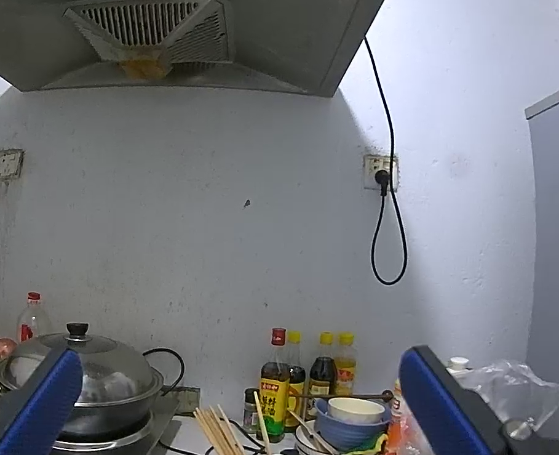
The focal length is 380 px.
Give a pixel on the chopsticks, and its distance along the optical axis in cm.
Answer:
(228, 447), 47.8 cm

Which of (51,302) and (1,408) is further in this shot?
(51,302)

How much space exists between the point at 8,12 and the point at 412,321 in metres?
1.17

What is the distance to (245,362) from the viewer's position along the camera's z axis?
0.88m

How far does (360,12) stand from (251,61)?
358 mm

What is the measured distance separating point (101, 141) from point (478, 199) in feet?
3.40

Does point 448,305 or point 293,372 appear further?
point 448,305

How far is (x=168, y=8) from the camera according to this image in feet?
2.09

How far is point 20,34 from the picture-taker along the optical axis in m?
0.61

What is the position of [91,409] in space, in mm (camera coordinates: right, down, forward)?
(-280, 277, 473)

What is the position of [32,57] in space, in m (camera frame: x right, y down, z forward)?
(-0.602, -0.436, 0.725)

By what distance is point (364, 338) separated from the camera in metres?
0.91

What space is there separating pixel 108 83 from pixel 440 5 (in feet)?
3.45

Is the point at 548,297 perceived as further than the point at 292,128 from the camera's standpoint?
No

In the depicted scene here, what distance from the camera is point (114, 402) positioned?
1.689 ft

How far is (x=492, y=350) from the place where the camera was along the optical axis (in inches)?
36.58

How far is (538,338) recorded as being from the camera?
2.321 feet

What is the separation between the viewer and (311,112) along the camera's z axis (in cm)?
93.6
